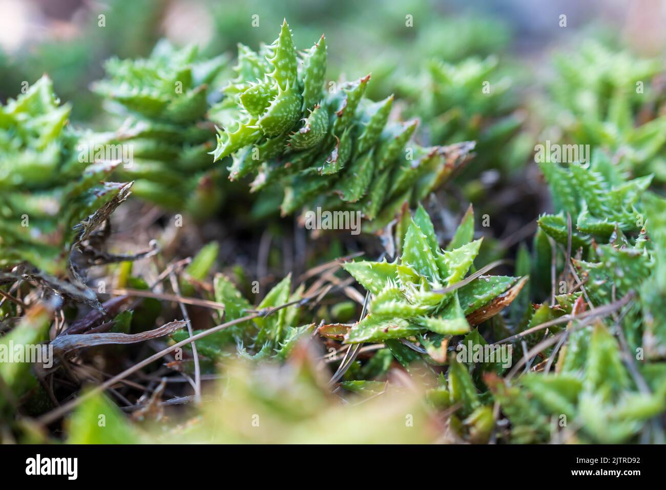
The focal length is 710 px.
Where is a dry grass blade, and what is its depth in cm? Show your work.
Position in the image: (110, 338)
Endpoints: (48, 345), (186, 325)
Size in pixels = sqrt((186 - 48)^2 + (345 - 325)^2) = 139 px
True size ≈ 5.6 cm
Distance from the camera = focal length * true size / size in pixels = 710 * 5.6 / 139 = 28.6 cm
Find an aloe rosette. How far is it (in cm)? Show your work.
Position in the image: (322, 136)
Endpoints: (224, 90), (432, 188)
Size in pixels = sqrt((432 - 224)^2 + (188 - 90)^2) = 230 px
True size ≈ 10.1 cm
Distance from the camera = focal length * true size / size in pixels = 710 * 10.1 / 230 = 31.2 cm
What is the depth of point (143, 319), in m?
0.328
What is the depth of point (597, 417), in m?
0.234
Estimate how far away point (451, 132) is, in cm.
38.6
